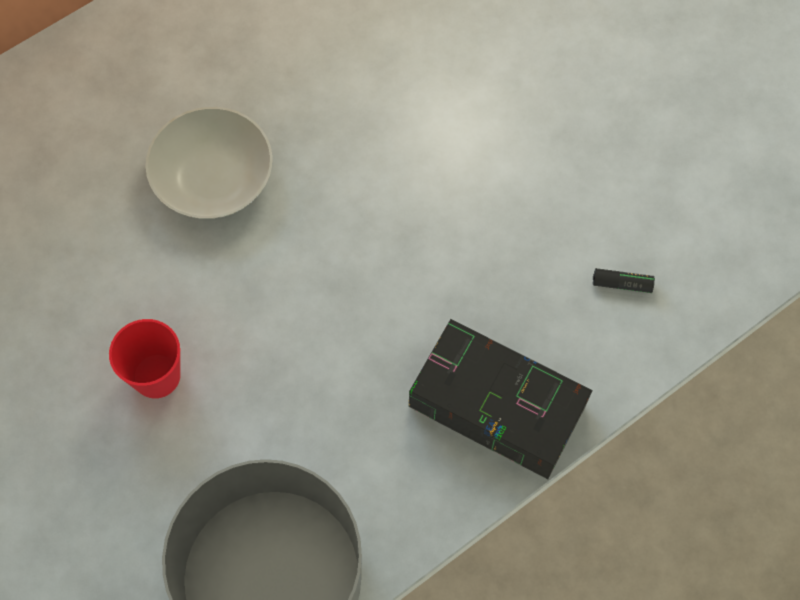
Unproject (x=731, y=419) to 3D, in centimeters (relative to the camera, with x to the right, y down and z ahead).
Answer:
(62.4, 22.5, 243.9)

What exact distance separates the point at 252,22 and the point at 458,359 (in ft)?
1.81

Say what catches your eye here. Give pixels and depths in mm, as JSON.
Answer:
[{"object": "battery", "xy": [623, 280], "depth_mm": 1519}, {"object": "cup", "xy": [147, 357], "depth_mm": 1496}]

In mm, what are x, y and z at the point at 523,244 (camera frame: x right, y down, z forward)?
(149, -67, 1558)

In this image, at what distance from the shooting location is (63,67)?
165.1 cm

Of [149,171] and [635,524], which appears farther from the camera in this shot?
[635,524]

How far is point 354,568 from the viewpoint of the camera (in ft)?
4.60

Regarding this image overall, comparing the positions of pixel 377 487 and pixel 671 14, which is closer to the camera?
pixel 377 487

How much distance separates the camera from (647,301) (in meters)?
1.53

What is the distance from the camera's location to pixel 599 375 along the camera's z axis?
149.4 cm

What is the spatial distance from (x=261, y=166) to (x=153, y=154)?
0.428ft

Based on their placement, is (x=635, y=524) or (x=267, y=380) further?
(x=635, y=524)

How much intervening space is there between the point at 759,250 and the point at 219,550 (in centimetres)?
72.6

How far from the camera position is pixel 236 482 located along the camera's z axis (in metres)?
1.38

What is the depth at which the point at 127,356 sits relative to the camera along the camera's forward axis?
1.46 meters

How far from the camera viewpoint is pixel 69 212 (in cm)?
157.2

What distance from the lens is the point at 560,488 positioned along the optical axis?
2.39 m

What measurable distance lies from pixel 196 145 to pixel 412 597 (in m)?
1.05
